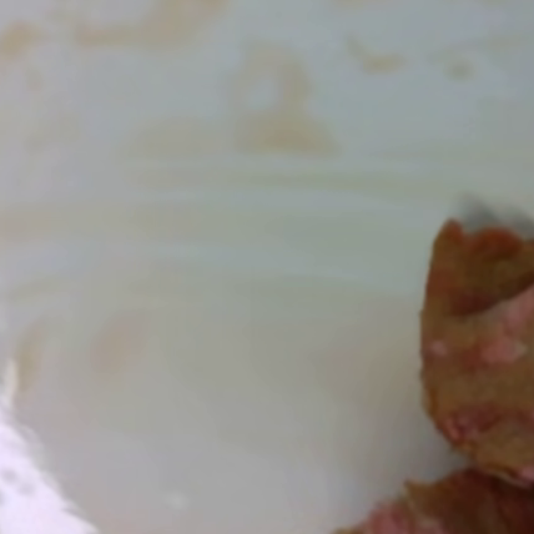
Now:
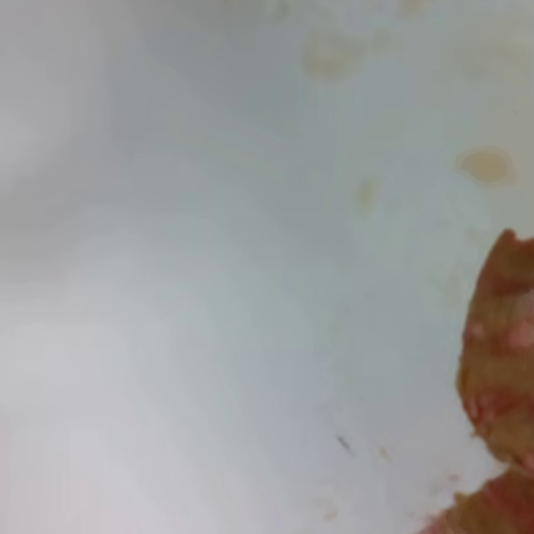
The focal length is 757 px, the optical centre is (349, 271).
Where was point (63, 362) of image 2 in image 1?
out of view
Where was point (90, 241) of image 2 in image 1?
out of view
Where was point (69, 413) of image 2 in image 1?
out of view
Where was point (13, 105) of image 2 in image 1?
out of view
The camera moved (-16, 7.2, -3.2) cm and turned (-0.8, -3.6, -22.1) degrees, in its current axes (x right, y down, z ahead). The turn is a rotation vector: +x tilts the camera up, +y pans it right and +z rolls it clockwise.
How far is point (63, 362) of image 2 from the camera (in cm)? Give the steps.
In image 1: out of view, so can't triangulate
Depth ≈ 24.8 cm
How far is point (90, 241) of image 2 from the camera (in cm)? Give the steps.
In image 1: out of view, so can't triangulate
Depth ≈ 24.9 cm
